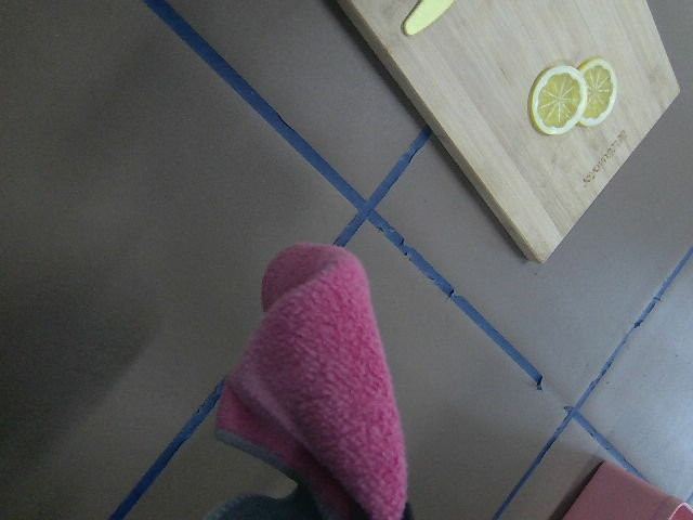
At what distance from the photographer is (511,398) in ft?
1.817

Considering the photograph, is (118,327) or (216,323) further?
(216,323)

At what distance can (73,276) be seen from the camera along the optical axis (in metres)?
0.330

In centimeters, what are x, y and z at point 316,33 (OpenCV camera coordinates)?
(-2.1, -16.3, 35.6)

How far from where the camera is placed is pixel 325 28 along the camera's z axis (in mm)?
358

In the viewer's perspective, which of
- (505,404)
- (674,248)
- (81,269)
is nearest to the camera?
(81,269)

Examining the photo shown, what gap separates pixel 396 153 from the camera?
410mm

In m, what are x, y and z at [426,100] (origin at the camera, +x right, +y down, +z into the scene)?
(0.061, -0.126, 0.392)

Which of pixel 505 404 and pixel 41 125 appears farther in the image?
pixel 505 404

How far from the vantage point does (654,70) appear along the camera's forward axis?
49.4 centimetres

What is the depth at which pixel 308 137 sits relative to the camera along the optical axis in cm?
37.4

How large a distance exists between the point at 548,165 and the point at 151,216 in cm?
34.7

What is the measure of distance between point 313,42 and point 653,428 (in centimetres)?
69.5

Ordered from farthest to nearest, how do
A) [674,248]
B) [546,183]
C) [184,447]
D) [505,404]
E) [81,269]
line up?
[674,248] > [505,404] > [546,183] > [184,447] > [81,269]

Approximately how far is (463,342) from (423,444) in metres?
0.113

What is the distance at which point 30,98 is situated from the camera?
29.4 cm

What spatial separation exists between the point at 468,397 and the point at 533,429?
0.123 m

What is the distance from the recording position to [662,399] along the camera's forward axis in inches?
27.46

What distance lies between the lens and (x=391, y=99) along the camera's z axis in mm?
395

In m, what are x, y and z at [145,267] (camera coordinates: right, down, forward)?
(-0.139, 0.003, 0.348)

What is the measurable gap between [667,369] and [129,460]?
2.204 ft

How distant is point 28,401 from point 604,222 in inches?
21.67

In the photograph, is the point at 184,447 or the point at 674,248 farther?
the point at 674,248
